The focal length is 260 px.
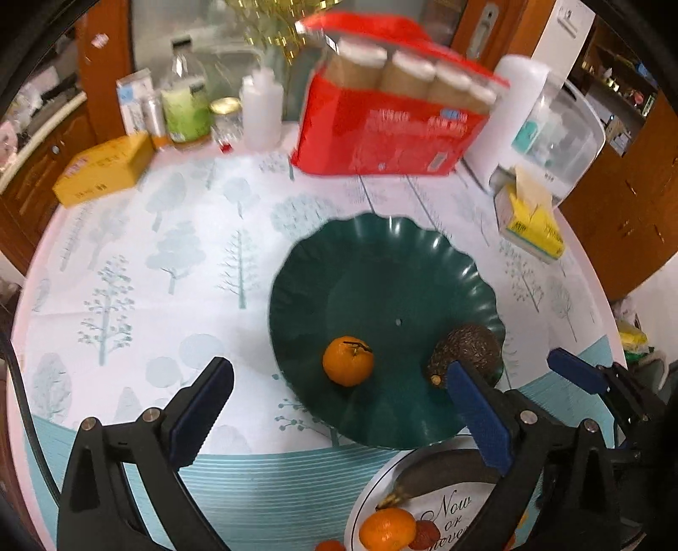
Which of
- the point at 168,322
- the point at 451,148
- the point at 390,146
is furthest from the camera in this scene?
the point at 451,148

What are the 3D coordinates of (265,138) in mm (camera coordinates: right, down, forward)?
(-112, -229, 344)

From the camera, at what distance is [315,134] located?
0.906ft

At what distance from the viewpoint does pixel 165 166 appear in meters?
0.314

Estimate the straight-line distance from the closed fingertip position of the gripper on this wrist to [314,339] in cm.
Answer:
9.1

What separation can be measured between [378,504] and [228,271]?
0.263 m

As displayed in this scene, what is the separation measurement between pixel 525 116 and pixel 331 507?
550 mm

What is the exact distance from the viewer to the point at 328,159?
312 millimetres

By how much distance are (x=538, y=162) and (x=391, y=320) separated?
0.417 meters

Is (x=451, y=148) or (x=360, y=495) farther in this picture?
(x=451, y=148)

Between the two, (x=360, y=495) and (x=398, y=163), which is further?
(x=398, y=163)

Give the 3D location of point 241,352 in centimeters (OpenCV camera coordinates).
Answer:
(-8.4, 5.7, 21.3)

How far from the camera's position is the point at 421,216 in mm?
341

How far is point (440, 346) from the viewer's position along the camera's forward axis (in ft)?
0.679

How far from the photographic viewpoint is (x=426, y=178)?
394 millimetres

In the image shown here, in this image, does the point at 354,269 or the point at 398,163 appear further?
the point at 398,163

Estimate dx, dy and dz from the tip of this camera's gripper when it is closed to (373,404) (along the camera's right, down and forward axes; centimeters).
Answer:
(3.1, 6.4, 7.3)

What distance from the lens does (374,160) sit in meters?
0.328

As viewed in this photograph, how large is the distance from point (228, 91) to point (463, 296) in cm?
44.8

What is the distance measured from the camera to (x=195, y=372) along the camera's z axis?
195mm

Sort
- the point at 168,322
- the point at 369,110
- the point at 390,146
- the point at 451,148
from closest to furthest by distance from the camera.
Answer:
the point at 168,322
the point at 369,110
the point at 390,146
the point at 451,148

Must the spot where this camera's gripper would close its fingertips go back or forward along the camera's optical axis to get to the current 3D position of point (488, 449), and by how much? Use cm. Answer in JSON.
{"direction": "back", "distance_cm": 6.7}

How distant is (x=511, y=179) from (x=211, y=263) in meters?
0.490

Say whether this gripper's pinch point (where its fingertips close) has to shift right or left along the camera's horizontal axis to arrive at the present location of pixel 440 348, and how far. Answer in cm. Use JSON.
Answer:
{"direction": "right", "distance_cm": 8.8}

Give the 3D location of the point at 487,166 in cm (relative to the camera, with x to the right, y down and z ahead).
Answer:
(27.1, -22.0, 38.0)

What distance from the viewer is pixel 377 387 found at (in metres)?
0.214

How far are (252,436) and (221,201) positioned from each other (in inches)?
10.50
